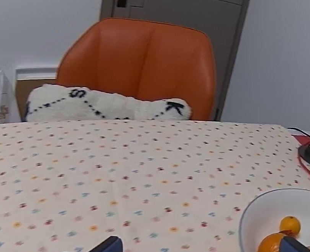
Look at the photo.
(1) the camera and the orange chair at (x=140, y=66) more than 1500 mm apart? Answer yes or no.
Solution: no
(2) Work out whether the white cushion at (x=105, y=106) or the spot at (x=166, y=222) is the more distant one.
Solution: the white cushion at (x=105, y=106)
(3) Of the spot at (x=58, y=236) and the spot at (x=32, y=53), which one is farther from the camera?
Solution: the spot at (x=32, y=53)
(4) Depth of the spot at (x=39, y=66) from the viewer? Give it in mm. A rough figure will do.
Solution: 1617 mm
